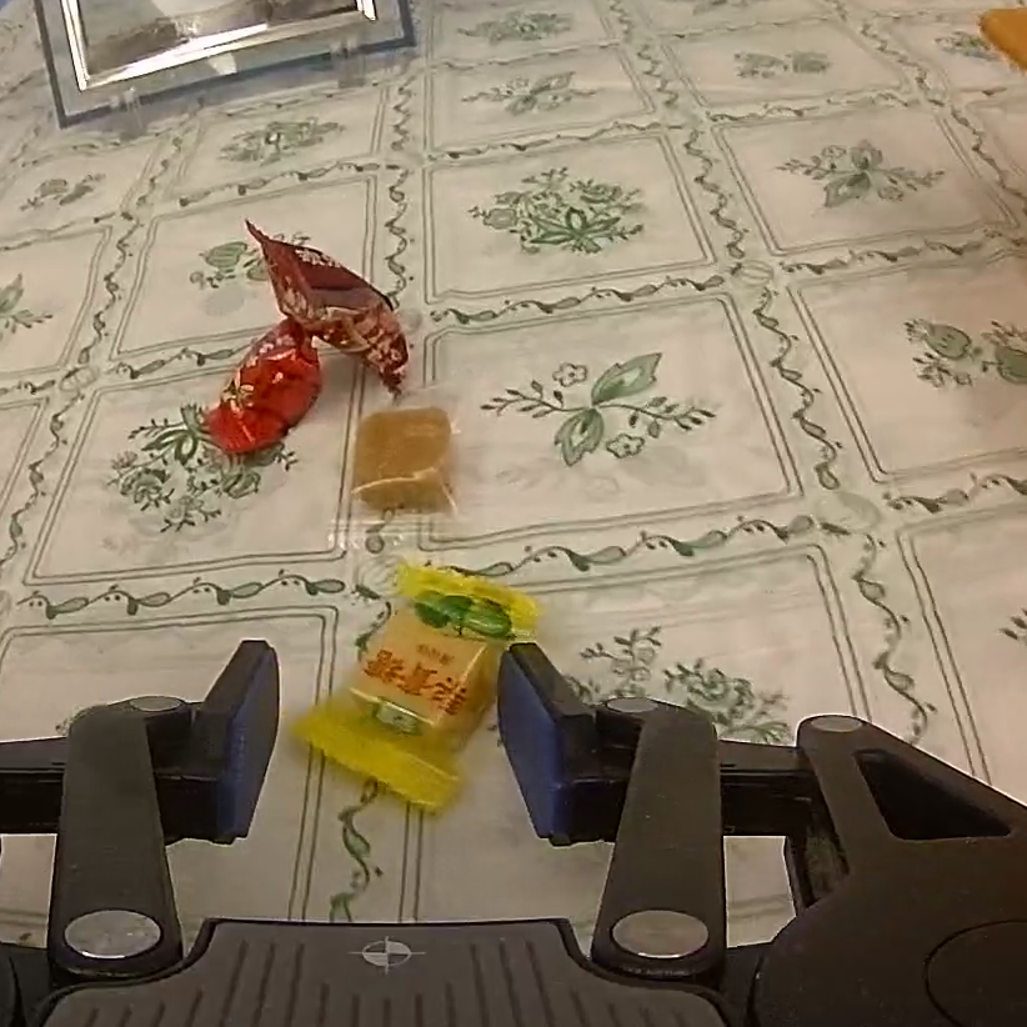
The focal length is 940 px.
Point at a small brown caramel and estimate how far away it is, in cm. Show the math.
Pixel: (404, 441)
Edge pixels: (401, 407), (401, 510)
Span in pixels = 510 − 407 = 103 px
Actual span ≈ 2.4 cm
Distance = focal length × actual span / span in pixels = 940 × 2.4 / 103 = 21.9 cm
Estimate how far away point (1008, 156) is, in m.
0.249
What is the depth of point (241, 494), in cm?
22.4
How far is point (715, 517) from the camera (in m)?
0.185
